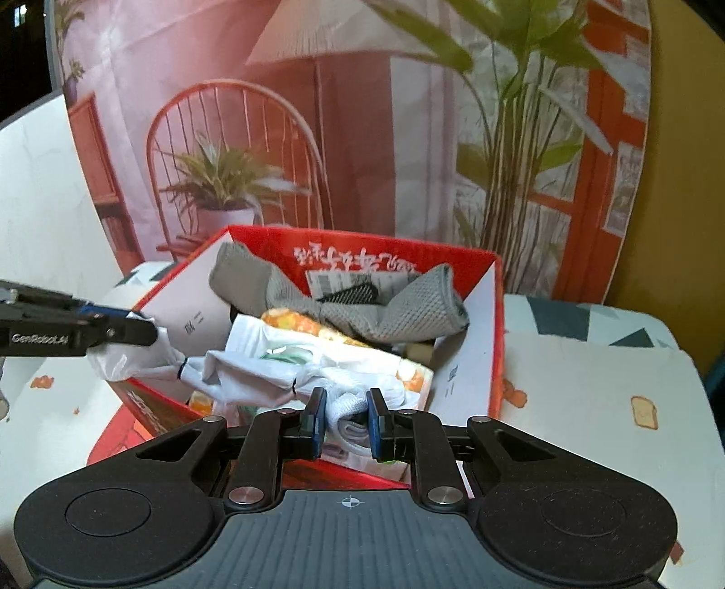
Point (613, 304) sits 47.7 centimeters from the camera.
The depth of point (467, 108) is 39.1 centimeters.
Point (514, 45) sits 30.8 centimeters from the camera.
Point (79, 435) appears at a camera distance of 28.8 centimeters.
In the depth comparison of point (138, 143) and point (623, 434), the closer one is point (623, 434).
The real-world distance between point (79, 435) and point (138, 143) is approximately 60.3 centimeters.
